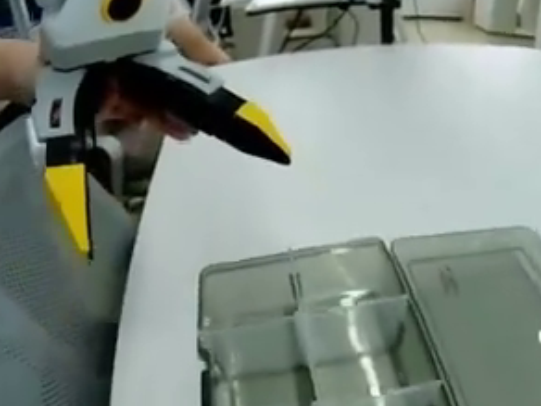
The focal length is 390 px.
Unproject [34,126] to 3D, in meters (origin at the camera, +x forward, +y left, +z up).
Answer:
(0.182, 0.128, 0.046)

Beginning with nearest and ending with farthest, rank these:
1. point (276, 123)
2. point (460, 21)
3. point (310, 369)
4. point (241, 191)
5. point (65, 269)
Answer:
point (310, 369) → point (65, 269) → point (241, 191) → point (276, 123) → point (460, 21)

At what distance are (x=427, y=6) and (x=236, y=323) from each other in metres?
5.012

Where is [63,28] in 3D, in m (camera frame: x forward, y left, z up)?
(0.183, 0.117, 0.101)

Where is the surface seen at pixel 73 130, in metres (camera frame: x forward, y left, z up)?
(0.184, 0.103, 0.041)

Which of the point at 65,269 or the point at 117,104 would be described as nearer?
the point at 117,104

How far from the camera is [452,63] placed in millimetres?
651

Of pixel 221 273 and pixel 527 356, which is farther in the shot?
pixel 221 273

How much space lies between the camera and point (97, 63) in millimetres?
216

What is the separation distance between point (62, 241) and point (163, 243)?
93 mm

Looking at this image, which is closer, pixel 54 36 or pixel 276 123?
pixel 54 36

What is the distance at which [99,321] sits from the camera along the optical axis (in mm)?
297

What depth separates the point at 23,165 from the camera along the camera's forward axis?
0.292 metres

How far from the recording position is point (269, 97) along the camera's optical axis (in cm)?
58.1

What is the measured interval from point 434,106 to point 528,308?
0.363m

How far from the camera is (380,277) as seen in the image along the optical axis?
235 millimetres

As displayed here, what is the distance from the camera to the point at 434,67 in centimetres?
63.3

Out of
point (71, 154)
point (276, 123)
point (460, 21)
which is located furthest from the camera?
point (460, 21)

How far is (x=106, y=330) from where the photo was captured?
0.297 meters

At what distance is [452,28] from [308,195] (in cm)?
460.2

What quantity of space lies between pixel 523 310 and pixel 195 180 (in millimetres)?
334

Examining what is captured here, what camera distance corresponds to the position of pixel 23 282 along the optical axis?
261 mm

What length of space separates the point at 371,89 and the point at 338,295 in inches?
15.82
